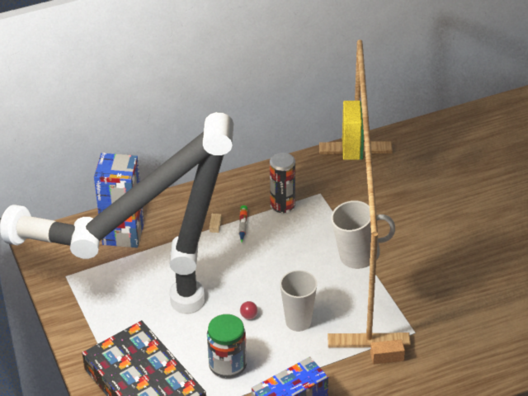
Identify whichever of the ball near (248, 309) and the spot at (20, 283) lies farther from the camera.
Answer: The spot at (20, 283) is deeper.
How far from the mug near (356, 233) is the ball near (248, 309), in m?
Answer: About 0.32 m, straight-line.
From where this photo was taken, how far away is the box near (112, 186), in m?
Answer: Maybe 3.06 m.
how far the jar near (227, 346) from the box near (112, 186)
Use m.
Answer: They're about 0.43 m apart.
What's the range from the camera to the mug near (356, 233), in m?
Answer: Around 2.81 m.
The jar near (227, 346) is how far from the camera, in m?
Answer: Maybe 2.86 m.
Along the viewing direction, how far away is the spot at (334, 341), in m?
Answer: About 2.97 m from the camera.
